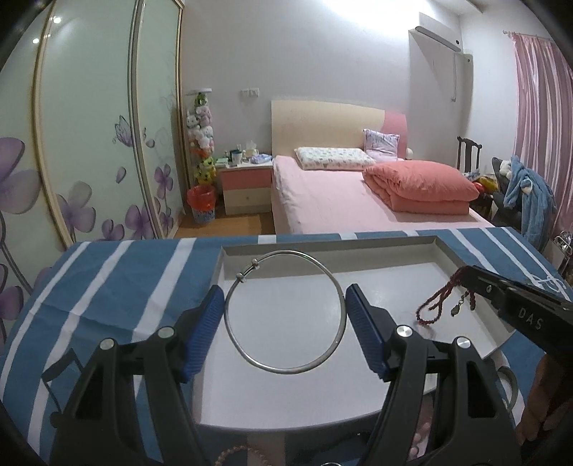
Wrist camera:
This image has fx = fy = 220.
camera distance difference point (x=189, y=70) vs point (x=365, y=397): 140 centimeters
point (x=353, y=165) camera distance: 171 centimeters
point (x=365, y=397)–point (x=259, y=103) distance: 220 centimeters
